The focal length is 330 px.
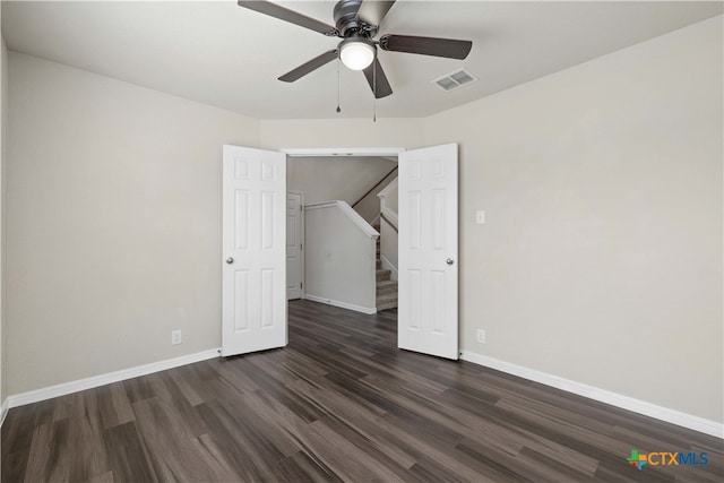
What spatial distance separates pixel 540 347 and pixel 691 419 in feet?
3.00

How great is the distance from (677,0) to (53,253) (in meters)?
4.35

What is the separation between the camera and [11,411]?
7.34 feet

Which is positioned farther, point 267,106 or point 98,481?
point 267,106

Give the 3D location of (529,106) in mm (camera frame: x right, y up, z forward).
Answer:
(1423, 1140, 2758)

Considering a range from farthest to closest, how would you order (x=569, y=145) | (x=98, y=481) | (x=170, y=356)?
(x=170, y=356), (x=569, y=145), (x=98, y=481)

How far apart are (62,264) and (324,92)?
8.17ft

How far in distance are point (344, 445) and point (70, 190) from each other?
2728 mm

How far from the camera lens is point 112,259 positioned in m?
2.69

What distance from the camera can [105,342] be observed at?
8.73ft

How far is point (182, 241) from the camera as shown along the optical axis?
10.1 ft

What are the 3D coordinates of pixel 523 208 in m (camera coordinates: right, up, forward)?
(1.39, 0.28, 2.80)

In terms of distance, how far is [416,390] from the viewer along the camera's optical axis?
8.36ft

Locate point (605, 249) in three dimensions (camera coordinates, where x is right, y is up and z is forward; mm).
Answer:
(1774, -58, 2369)

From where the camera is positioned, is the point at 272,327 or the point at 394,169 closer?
the point at 272,327

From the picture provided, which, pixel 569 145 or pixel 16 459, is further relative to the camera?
pixel 569 145

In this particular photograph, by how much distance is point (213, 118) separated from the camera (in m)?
3.28

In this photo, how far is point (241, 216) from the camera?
10.8 feet

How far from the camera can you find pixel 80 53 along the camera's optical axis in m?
2.33

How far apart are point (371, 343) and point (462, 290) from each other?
1.18 meters

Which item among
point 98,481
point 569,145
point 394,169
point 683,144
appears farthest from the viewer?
point 394,169

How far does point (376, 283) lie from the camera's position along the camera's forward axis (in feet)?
16.6

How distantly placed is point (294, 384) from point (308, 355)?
0.62m
